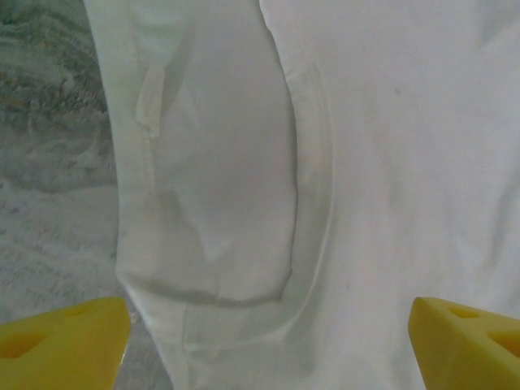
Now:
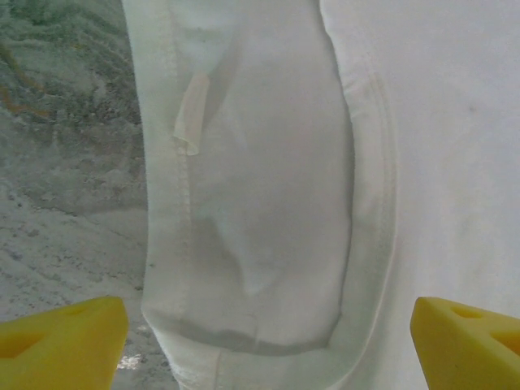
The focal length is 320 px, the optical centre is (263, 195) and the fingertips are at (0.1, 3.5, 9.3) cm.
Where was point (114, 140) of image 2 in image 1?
[83, 126]
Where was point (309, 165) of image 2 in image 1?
[257, 142]
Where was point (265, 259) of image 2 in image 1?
[222, 226]
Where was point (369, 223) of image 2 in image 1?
[311, 190]
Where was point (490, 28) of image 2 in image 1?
[410, 23]
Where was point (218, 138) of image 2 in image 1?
[175, 122]
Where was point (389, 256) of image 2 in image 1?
[328, 219]
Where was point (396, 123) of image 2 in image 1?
[331, 104]
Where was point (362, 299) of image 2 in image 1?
[308, 257]
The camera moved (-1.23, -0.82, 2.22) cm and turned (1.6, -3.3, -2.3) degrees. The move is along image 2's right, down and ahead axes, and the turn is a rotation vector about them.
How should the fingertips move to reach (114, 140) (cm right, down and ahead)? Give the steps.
Same point in image 1: (83, 126)
Lens distortion: small
With the camera's turn undone = (83, 126) rotated by (-1.6, 3.3, 2.3) degrees = (110, 131)
Disparity in y = 131 - 140 = -9 px, too small to triangulate
Depth ≈ 12.2 cm
Right of the camera = (x - centre x) × depth / focal length = (114 - 263) × 12.2 / 320 = -5.7 cm
Down from the camera = (y - centre y) × depth / focal length = (140 - 195) × 12.2 / 320 = -2.1 cm
From the fingertips = (right, down, depth) - fingertips = (-5.7, -2.1, 12.2) - (0.1, 3.5, 9.3) = (-5.8, -5.6, 2.9) cm
Would the fingertips close on that exact spot? no
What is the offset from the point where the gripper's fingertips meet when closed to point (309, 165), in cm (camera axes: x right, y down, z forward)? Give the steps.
Same point in image 1: (257, 142)
Lens distortion: small
With the camera's turn undone = (257, 142) rotated by (-1.6, 3.3, 2.3) degrees = (277, 151)
Disparity in x = 277 - 309 = -32 px
Pixels from centre = 277 - 263 = 14 px
Depth = (focal length × move right - pixels from centre × move ahead) / disparity = (320 × (-1.23) - 14 × 2.22) / (-32) = (-393.6 - 31.08) / (-32) = -424.68 / (-32) = 13.3 cm
Right of the camera = (x - centre x) × depth / focal length = (309 - 263) × 13.3 / 320 = 1.9 cm
Down from the camera = (y - centre y) × depth / focal length = (165 - 195) × 13.3 / 320 = -1.2 cm
From the fingertips = (right, down, depth) - fingertips = (1.9, -1.2, 13.3) - (0.1, 3.5, 9.3) = (1.8, -4.7, 4.0) cm
Would the fingertips close on that exact spot? no
